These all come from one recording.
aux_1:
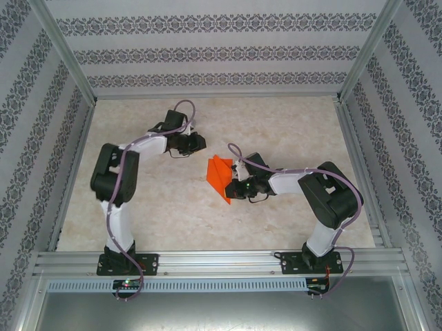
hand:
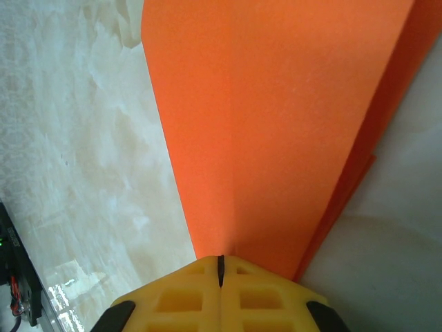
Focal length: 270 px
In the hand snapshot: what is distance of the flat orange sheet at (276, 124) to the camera In camera coordinates, the flat orange sheet at (276, 124) has a depth of 7.3 centimetres.
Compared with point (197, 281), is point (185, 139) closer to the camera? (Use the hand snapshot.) No
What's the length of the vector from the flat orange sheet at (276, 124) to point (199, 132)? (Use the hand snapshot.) The flat orange sheet at (276, 124) and point (199, 132) are 3.0 centimetres apart.
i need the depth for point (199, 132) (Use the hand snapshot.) The estimated depth of point (199, 132) from the camera is 9.3 centimetres.
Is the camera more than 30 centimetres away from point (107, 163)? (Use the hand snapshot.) No
